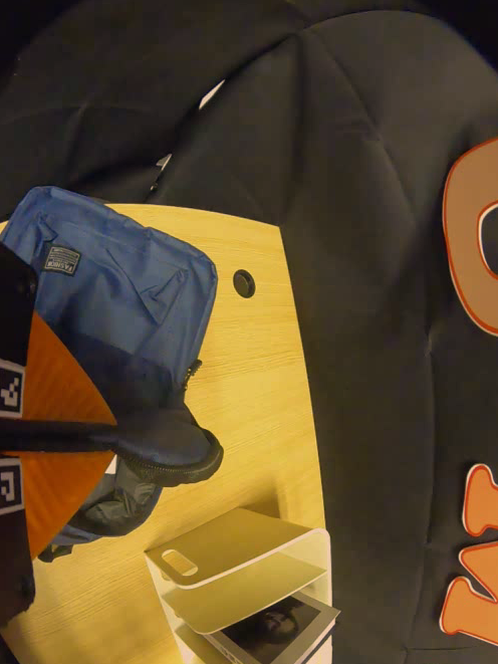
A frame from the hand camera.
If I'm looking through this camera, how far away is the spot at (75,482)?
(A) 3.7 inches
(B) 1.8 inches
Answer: (A) 3.7 inches
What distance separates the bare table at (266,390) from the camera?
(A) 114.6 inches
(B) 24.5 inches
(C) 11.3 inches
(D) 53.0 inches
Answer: (B) 24.5 inches
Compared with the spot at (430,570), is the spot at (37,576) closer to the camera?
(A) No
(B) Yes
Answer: (B) Yes
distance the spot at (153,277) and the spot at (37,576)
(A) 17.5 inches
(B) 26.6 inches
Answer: (A) 17.5 inches
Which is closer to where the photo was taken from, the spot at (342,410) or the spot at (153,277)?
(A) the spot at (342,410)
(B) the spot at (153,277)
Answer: (B) the spot at (153,277)
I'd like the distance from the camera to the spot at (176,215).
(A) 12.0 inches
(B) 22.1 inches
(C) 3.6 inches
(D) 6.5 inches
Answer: (B) 22.1 inches
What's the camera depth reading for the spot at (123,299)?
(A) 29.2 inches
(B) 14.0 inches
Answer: (B) 14.0 inches
